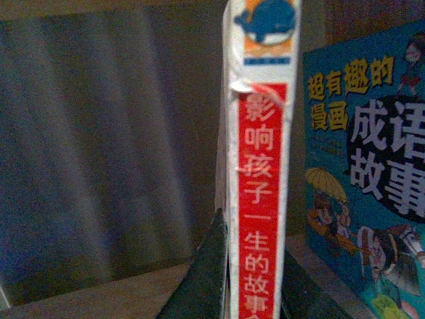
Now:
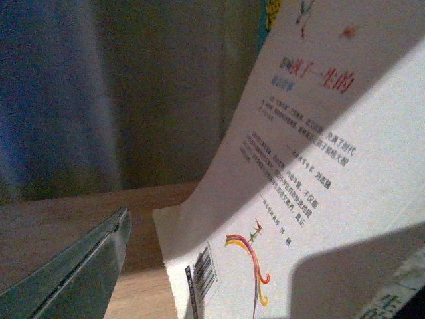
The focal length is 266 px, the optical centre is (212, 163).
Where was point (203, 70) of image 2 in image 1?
hidden
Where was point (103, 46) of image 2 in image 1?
[175, 143]
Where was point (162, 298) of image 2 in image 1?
out of view
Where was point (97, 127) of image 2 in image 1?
[171, 205]
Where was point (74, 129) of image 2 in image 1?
[154, 208]
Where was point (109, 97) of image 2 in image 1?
[180, 180]
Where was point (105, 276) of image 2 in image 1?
on the gripper
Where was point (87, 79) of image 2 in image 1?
[163, 169]
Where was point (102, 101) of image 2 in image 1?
[175, 184]
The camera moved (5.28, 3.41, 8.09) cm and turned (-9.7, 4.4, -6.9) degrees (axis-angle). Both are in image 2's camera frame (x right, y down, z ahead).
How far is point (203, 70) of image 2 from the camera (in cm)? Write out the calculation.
In image 1: hidden, so can't triangulate
Depth by eye ≈ 37.6 cm
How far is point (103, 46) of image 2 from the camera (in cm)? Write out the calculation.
In image 1: (175, 143)
Lens distortion: small
Without the rotation = (175, 143) rotated by (9.7, -4.4, 6.9) degrees = (158, 90)
Disparity in x = 158 - 103 = 55 px
Pixels from centre = 158 - 212 = -54 px
Depth = (focal length · move right - pixels from centre · move ahead) / disparity = (266 · 5.28 - (-54) · 8.09) / 55 = (1404.48 - (-436.86)) / 55 = 1841.34 / 55 = 33.5 cm
